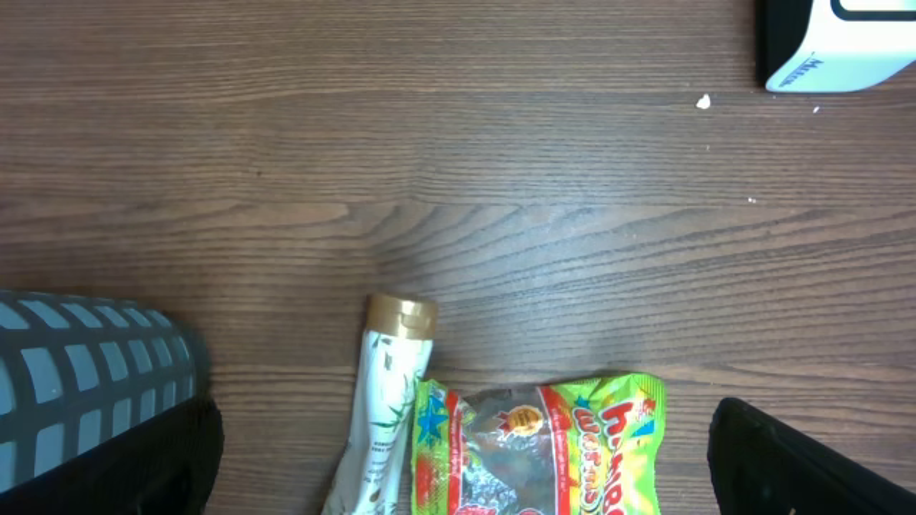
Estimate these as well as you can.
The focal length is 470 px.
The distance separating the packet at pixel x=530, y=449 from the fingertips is 235 mm.
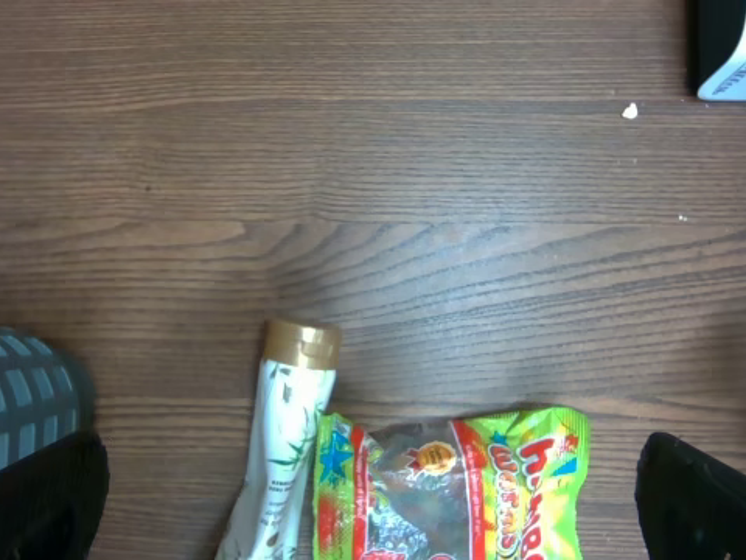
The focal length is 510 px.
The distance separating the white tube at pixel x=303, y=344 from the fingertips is 211 mm.
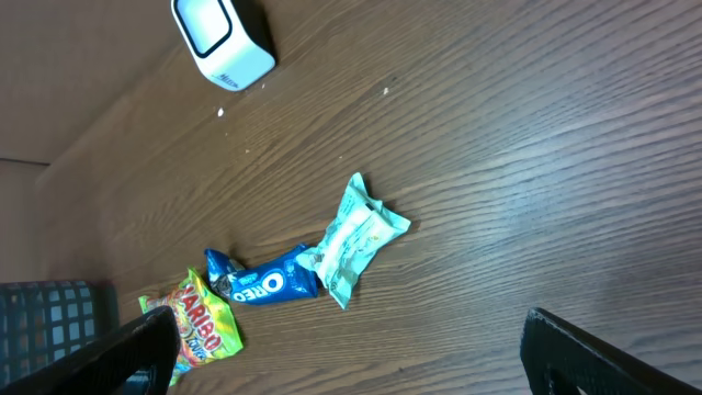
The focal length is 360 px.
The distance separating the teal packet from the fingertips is 247 mm.
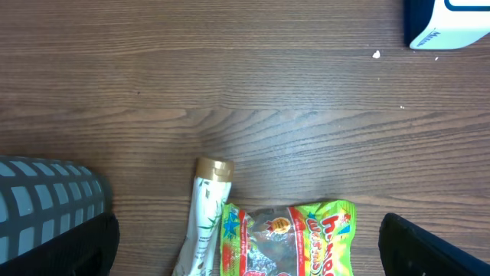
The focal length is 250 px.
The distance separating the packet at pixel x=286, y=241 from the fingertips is 235 mm.
